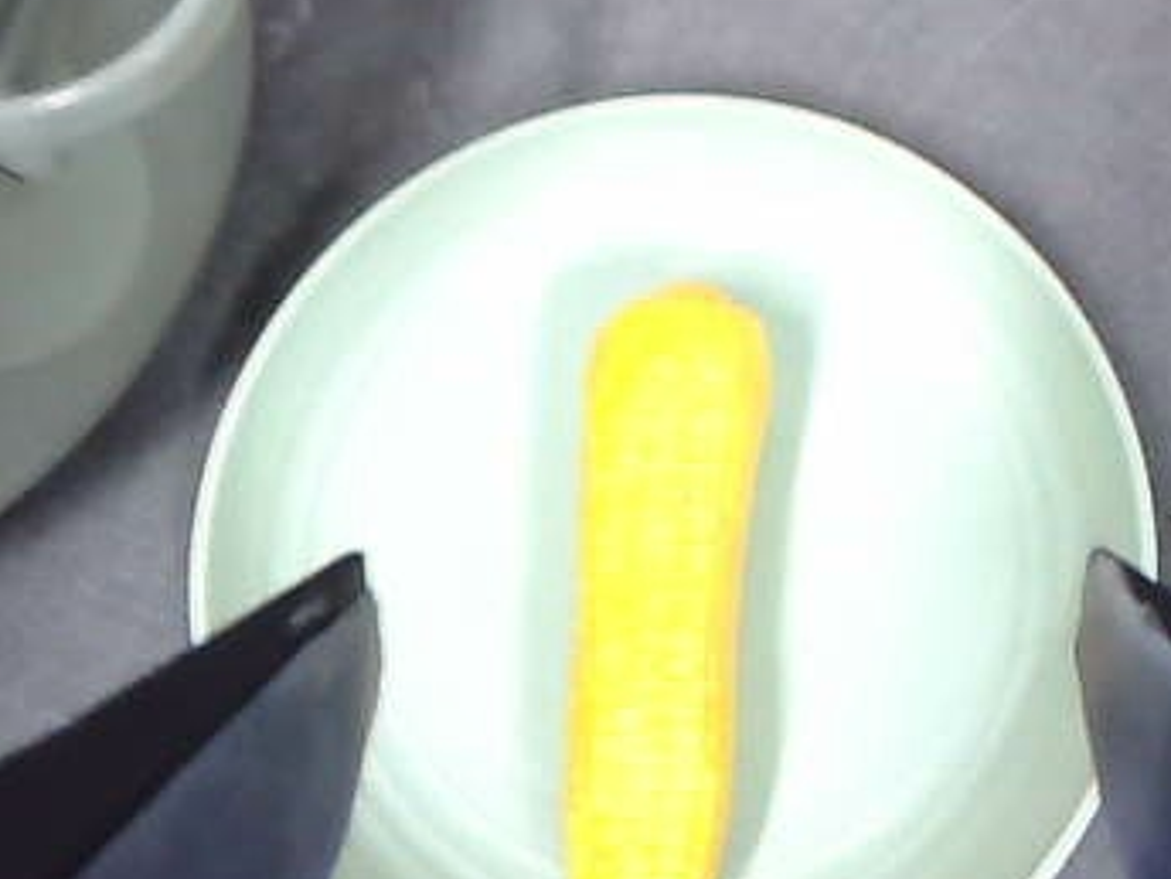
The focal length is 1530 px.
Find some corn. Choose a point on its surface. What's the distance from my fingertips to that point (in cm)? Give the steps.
Where the fingertips would meet: at (730, 591), depth ≈ 13.4 cm
Corn: at (679, 393), depth ≈ 31.4 cm
Ahead = object depth - fingertip depth = 31.4 - 13.4 = 18.0 cm
Right of the fingertips ≈ -1.1 cm
Down from the fingertips ≈ -0.6 cm
Straight-line distance = √(ahead² + right² + down²) = √(18.0² + (-1.1)² + (-0.6)²) = 18.0 cm
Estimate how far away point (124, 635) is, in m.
0.343
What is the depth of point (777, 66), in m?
0.383
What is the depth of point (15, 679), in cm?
34.1
